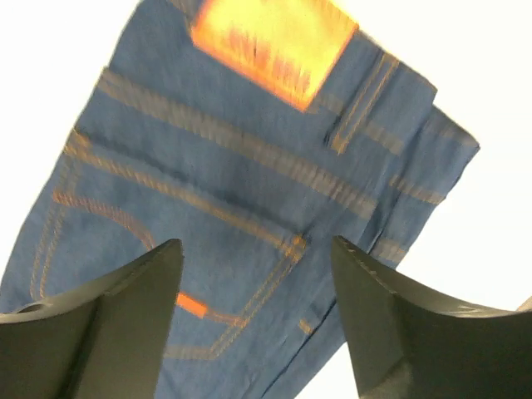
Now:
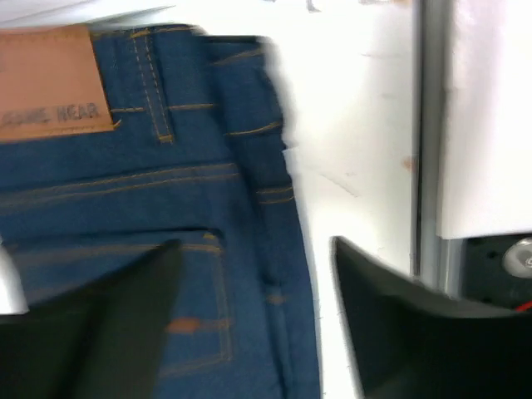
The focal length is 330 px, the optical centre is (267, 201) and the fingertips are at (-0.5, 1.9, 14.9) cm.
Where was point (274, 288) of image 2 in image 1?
[315, 319]
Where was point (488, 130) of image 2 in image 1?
out of view
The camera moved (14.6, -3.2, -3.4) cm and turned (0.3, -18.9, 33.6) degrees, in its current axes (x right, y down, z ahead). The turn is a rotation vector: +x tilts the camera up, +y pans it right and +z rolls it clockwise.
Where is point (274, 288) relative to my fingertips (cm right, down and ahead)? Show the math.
Match in image 1: (315, 319)
Lens distortion: small
With the camera's turn undone = (315, 319) rotated by (-0.3, 18.9, -33.6) degrees = (501, 251)
Disparity in x = 501 - 274 = 227 px
Pixels from centre = 501 - 267 = 234 px
Depth = (focal length × move right - pixels from centre × move ahead) / disparity = (330 × 14.6 - 234 × (-3.4)) / 227 = (4818 - (-795.6)) / 227 = 5613.6 / 227 = 24.7 cm
Right of the camera = (x - centre x) × depth / focal length = (274 - 267) × 24.7 / 330 = 0.5 cm
Down from the camera = (y - centre y) × depth / focal length = (288 - 201) × 24.7 / 330 = 6.5 cm
Offset = (right, down, depth) - fingertips = (0.5, 6.5, 24.7) - (-0.5, 1.9, 14.9) = (1.0, 4.6, 9.8) cm
If I closed now, would that point be between the fingertips? no
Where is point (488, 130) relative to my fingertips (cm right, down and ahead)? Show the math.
Match in image 1: out of view, so can't triangulate
Depth by eye ≈ 18.4 cm
Right of the camera ≈ 12.5 cm
Down from the camera ≈ -4.1 cm
Offset = (right, down, depth) - fingertips = (12.5, -4.1, 18.4) - (-0.5, 1.9, 14.9) = (13.0, -6.0, 3.5) cm
If I closed now, would that point be between the fingertips? no
